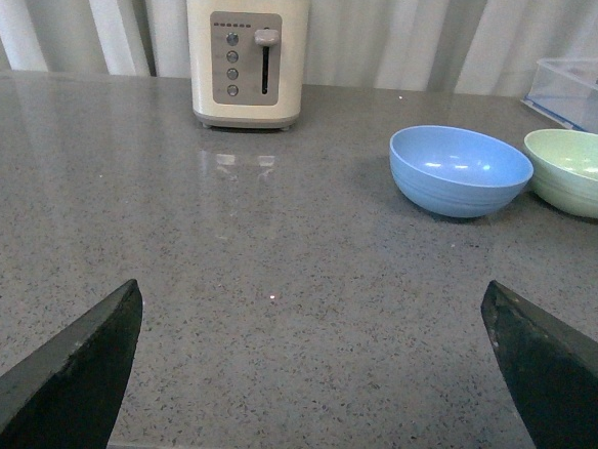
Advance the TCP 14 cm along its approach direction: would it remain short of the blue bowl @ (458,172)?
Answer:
Yes
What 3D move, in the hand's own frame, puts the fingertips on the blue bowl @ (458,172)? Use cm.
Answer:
20.7 cm to the right, 12.7 cm down, 34.6 cm forward
